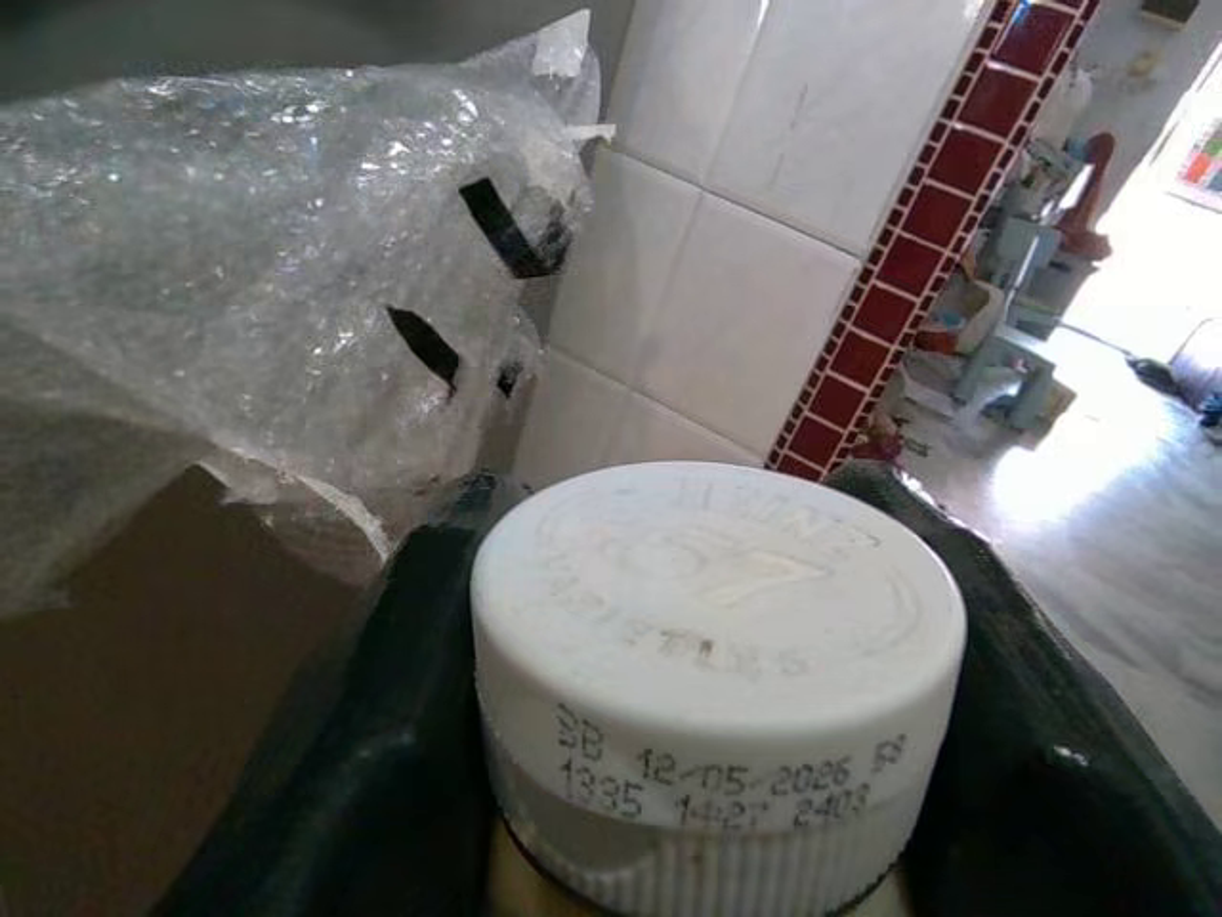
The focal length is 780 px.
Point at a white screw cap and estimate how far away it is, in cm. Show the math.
Location: (716, 652)
Endpoints: (476, 689), (955, 689)
Size in pixels = 955 − 476 = 479 px
Real size ≈ 3.6 cm
Depth = focal length × real size ÷ size in pixels = 780 × 3.6 ÷ 479 = 5.9 cm
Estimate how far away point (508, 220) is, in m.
0.36
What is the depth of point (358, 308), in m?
0.33
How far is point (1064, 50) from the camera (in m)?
0.59
